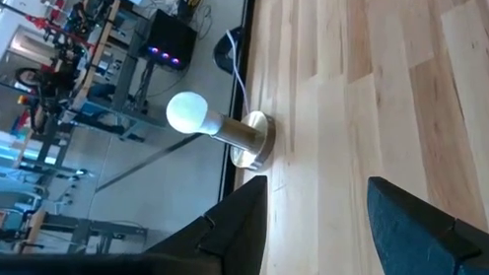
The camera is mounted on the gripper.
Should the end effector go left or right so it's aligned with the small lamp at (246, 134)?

Left for the small lamp at (246, 134).

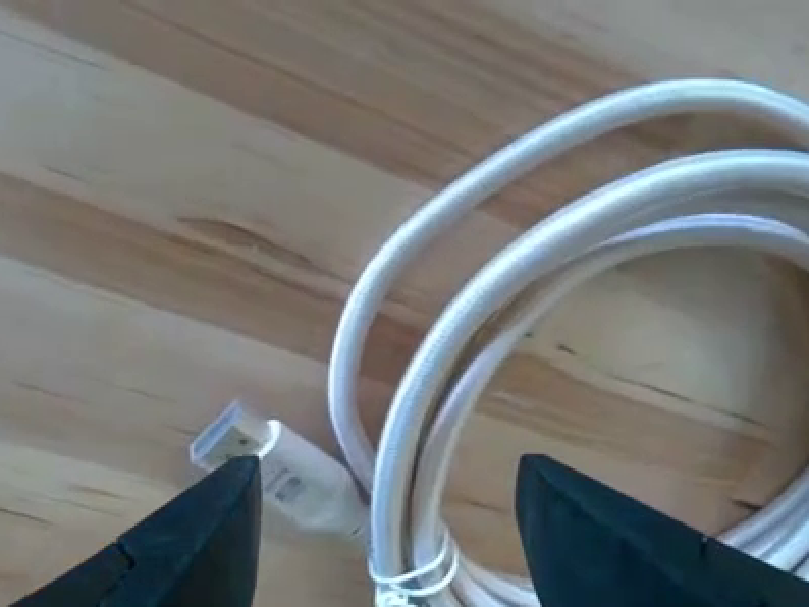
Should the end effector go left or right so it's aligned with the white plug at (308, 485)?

Left for the white plug at (308, 485).

